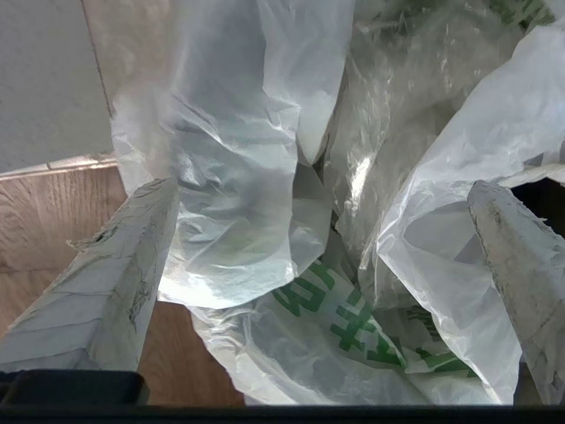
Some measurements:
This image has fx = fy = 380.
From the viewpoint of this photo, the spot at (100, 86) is four hundred twenty millimetres away.
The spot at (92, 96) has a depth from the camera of four hundred eight millimetres.
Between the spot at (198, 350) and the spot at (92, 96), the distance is three hundred fifty-one millimetres.
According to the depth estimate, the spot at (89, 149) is four hundred three millimetres from the camera.
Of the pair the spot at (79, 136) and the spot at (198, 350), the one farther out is the spot at (198, 350).
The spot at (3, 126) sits three hundred nine millimetres from the camera.
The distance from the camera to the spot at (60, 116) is three hundred sixty-seven millimetres.
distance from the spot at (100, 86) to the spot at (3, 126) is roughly one hundred thirty-three millimetres
